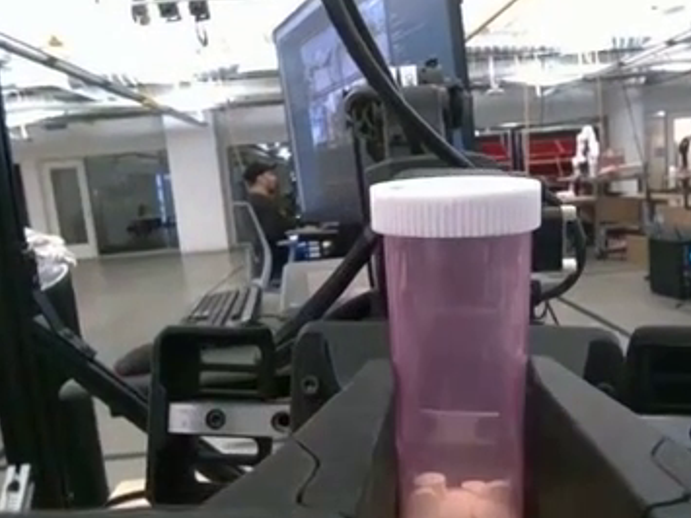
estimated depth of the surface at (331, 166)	1.2 m.
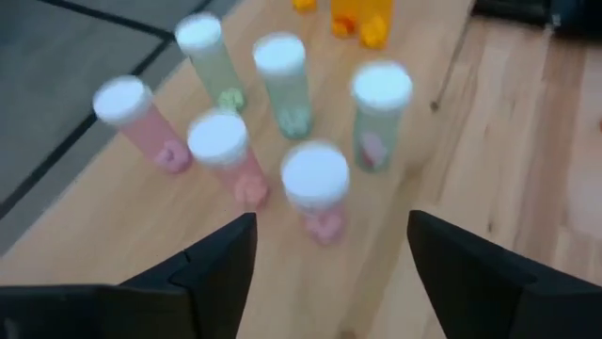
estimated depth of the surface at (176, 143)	0.2 m.
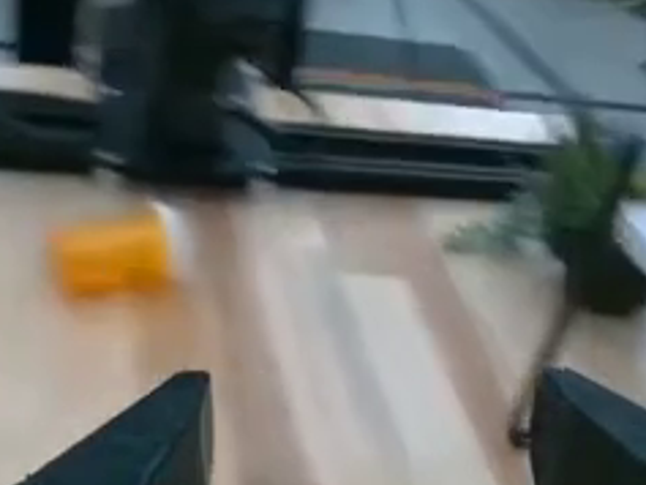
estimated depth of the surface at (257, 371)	0.5 m.
